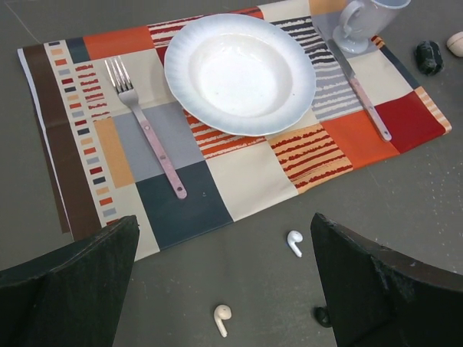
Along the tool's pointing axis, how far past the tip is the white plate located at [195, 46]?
Approx. 33.6 cm
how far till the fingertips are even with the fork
Approx. 19.6 cm
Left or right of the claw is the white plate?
Left
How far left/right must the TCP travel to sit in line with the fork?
8.9 cm left
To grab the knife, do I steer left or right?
Right
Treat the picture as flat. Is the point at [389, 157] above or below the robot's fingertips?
Above
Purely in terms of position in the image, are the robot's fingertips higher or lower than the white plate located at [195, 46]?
Lower
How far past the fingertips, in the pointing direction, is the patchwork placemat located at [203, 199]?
Approx. 14.1 cm
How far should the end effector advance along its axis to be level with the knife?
Approx. 33.5 cm
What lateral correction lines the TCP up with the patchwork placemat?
2.5 cm left
